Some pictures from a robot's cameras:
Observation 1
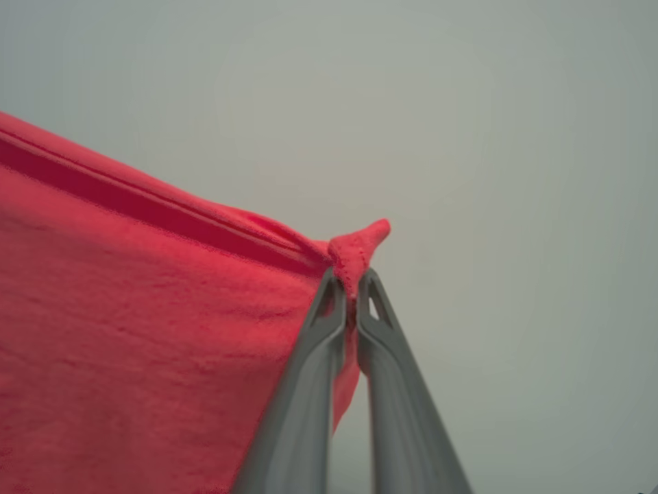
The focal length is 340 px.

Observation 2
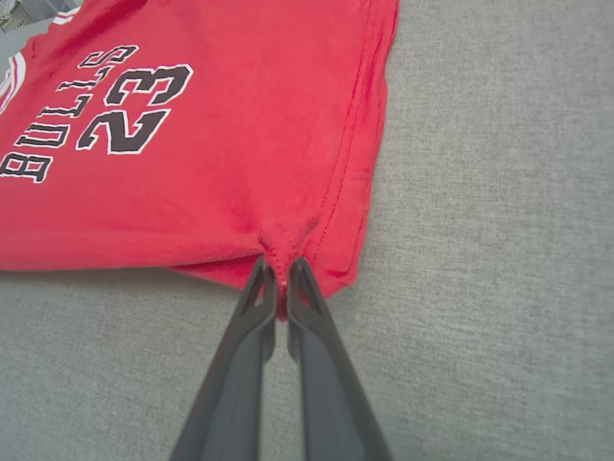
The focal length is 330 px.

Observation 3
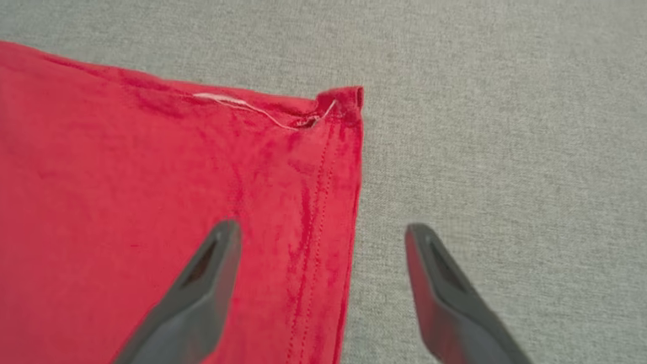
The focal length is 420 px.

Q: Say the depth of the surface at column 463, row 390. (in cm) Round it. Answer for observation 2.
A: I'd estimate 13 centimetres.
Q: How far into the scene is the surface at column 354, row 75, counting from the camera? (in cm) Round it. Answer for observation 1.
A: Roughly 38 centimetres from the viewpoint.
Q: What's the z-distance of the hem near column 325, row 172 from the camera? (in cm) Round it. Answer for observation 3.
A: Close to 18 centimetres.
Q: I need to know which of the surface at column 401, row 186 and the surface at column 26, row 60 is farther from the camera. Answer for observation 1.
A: It would be the surface at column 26, row 60.
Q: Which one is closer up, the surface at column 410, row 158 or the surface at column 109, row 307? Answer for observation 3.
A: It's the surface at column 109, row 307.
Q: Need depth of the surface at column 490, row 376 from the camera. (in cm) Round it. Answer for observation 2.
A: About 13 centimetres from the camera.
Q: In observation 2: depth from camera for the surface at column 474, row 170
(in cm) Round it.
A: It's about 16 centimetres away.
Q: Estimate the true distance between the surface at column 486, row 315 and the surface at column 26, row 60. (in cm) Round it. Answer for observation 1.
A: Around 64 centimetres, point to point.
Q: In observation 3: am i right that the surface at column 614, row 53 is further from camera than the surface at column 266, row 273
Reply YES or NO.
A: YES.
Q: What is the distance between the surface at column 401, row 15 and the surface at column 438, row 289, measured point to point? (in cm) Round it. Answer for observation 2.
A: Around 17 centimetres, point to point.
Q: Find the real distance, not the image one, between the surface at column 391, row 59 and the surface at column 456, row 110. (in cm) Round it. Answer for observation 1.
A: Roughly 10 centimetres in a straight line.
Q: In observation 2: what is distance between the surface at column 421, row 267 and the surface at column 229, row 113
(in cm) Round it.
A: It's about 13 centimetres.
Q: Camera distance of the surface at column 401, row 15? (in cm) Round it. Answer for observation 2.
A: Around 21 centimetres.
